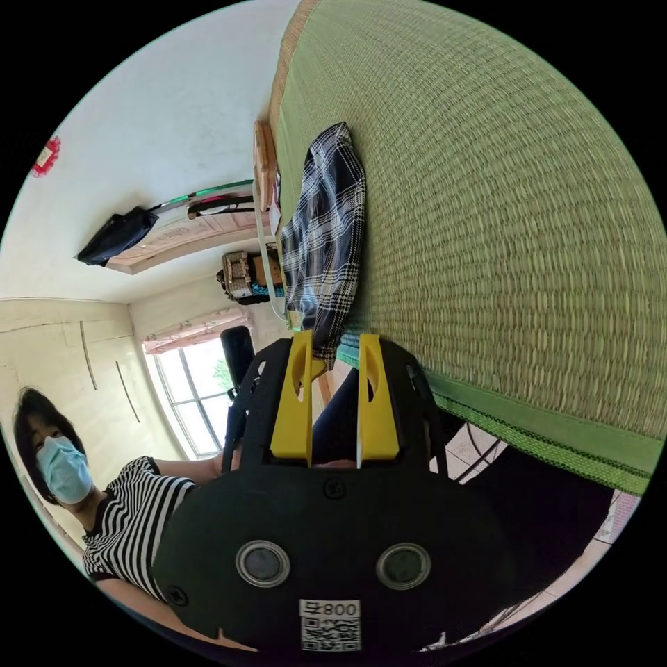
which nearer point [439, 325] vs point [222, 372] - Point [439, 325]
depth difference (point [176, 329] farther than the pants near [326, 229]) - 7ft
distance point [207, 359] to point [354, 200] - 12ft
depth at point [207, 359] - 9ft
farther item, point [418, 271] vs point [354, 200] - Point [354, 200]
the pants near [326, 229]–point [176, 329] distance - 11ft
